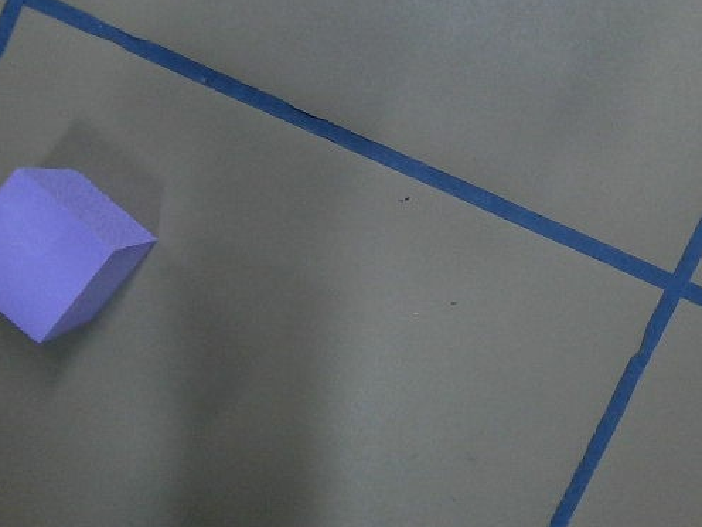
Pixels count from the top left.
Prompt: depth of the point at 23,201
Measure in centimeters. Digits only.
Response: 30.8

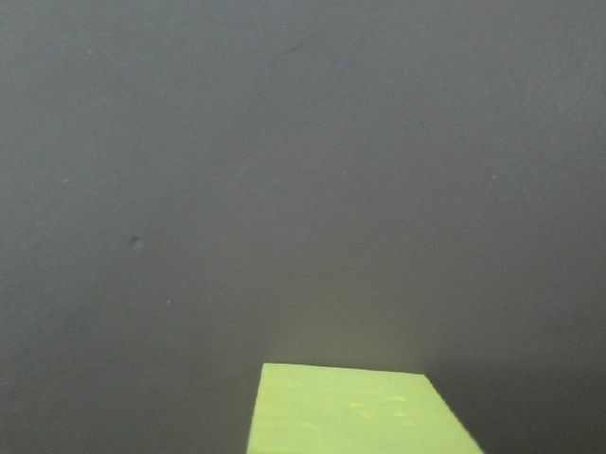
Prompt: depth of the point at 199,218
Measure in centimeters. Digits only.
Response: 16.6

